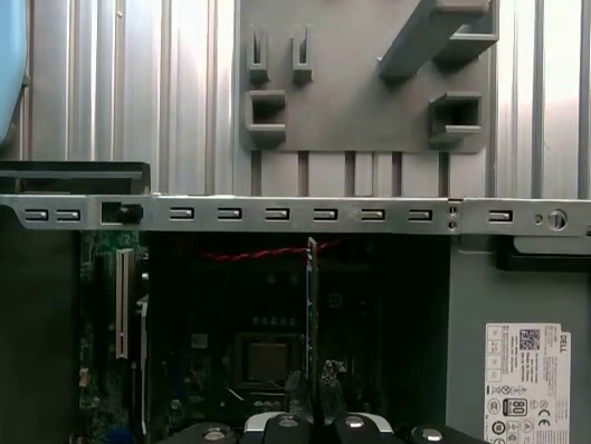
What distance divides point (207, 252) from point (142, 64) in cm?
16.8

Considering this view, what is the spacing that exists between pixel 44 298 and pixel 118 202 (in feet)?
0.538

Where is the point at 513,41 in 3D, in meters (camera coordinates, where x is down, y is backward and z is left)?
(-0.152, -0.372, -0.184)

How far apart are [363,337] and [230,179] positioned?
6.70 inches

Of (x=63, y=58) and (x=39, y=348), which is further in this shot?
(x=63, y=58)

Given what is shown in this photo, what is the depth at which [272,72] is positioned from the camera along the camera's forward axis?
364 mm

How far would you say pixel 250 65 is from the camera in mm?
341

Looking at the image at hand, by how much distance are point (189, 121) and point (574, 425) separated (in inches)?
12.95

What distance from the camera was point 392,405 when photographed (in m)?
0.355

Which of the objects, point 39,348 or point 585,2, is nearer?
point 39,348

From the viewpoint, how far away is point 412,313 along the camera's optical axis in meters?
0.292

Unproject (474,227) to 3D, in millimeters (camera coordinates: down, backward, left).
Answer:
(3, -207, -83)

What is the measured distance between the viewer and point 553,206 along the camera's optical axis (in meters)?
0.207

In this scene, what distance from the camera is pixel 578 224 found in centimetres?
20.8

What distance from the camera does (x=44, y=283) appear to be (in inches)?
12.41

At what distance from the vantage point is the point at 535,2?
372mm

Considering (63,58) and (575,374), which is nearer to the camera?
(575,374)

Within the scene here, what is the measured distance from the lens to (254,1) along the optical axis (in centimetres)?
36.3

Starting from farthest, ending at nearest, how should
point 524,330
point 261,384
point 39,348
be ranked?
point 261,384 > point 39,348 > point 524,330

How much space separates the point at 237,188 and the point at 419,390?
0.206 metres

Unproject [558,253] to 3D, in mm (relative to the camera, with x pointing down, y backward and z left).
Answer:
(15, -210, -123)

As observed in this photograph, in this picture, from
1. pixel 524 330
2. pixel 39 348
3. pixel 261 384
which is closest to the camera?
pixel 524 330

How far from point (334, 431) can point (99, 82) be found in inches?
14.01
